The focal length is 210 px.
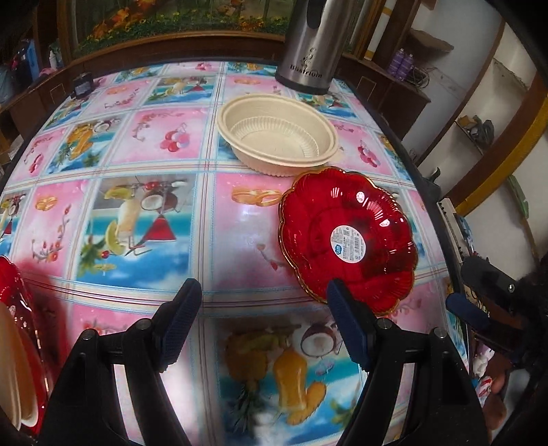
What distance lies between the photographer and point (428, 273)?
0.209 metres

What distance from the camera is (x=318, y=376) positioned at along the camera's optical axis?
0.141 meters

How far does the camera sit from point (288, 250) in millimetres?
169

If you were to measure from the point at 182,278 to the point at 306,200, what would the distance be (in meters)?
0.140

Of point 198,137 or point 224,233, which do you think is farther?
point 198,137

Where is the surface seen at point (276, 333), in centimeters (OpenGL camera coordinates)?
(1.1, -9.0, -15.7)

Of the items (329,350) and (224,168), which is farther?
(224,168)

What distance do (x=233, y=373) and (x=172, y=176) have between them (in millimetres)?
204

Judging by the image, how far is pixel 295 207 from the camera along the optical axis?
0.651 ft

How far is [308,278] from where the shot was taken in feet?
0.537

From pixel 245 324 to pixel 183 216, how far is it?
4.56 inches

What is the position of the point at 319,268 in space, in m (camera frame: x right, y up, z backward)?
(0.053, -0.041, -0.190)

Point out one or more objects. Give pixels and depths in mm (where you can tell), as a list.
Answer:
- patterned bench (144, 212): 190 mm
- steel flask (313, 45)
- cream bowl (277, 133): 276 mm

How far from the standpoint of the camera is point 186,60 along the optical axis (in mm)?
396

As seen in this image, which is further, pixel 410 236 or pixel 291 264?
pixel 410 236

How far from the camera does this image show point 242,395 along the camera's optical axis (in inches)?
4.98

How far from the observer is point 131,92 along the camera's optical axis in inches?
12.04

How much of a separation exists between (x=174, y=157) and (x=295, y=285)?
0.646 feet
